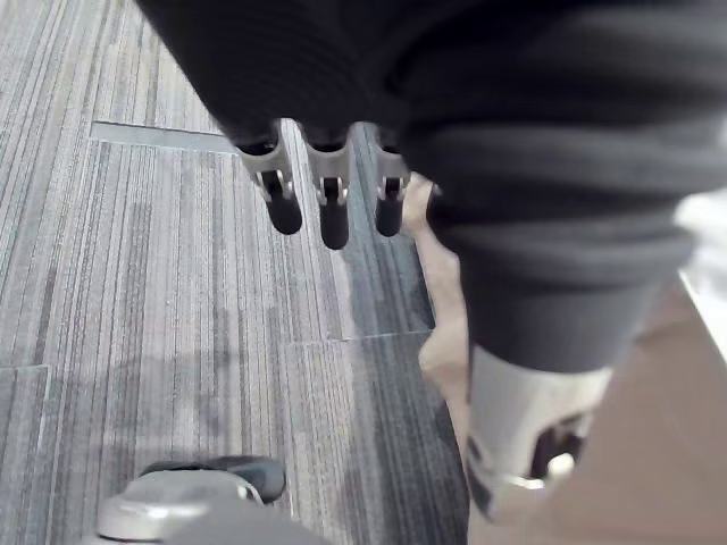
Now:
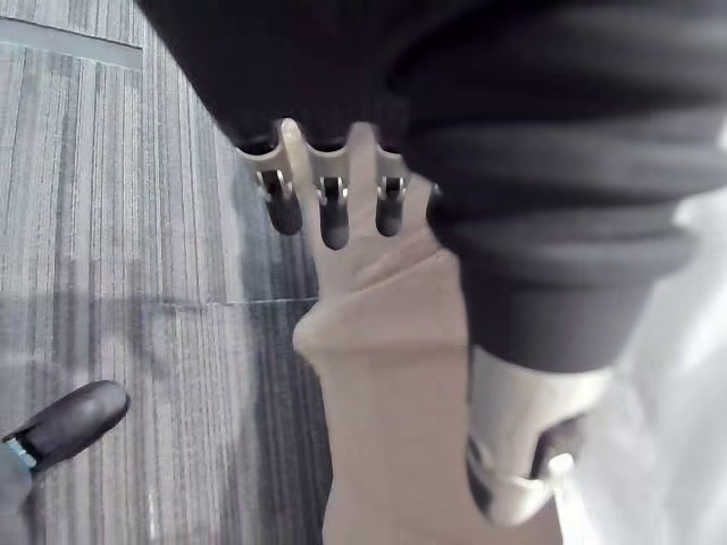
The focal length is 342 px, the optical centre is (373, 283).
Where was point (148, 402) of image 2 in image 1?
[287, 430]
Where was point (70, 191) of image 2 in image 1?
[221, 255]
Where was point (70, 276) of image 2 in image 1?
[225, 323]
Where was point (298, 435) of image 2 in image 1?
[416, 465]
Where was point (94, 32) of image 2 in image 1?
hidden
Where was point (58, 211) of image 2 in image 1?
[214, 272]
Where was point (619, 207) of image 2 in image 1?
on the gripper
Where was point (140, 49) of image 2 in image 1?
hidden
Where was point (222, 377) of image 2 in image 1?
[344, 407]
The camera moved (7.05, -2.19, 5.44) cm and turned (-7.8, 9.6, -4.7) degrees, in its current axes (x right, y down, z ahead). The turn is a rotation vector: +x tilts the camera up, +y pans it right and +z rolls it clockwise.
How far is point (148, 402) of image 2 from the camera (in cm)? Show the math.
In image 1: (287, 430)
Lens distortion: small
Without the rotation = (287, 430) rotated by (7.8, -9.6, 4.7) degrees = (218, 375)
Disparity in x = 218 - 148 = 70 px
Pixels from centre = 218 - 373 = -155 px
Depth = (focal length × move right - pixels from centre × move ahead) / disparity = (342 × 7.05 - (-155) × 5.44) / 70 = (2411.1 - (-843.2)) / 70 = 3254.3 / 70 = 46.5 cm
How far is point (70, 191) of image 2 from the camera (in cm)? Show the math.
In image 1: (221, 255)
Lens distortion: small
Without the rotation = (221, 255) rotated by (7.8, -9.6, 4.7) degrees = (146, 186)
Disparity in x = 146 - 70 = 76 px
Pixels from centre = 146 - 373 = -227 px
Depth = (focal length × move right - pixels from centre × move ahead) / disparity = (342 × 7.05 - (-227) × 5.44) / 76 = (2411.1 - (-1234.88)) / 76 = 3645.98 / 76 = 48.0 cm
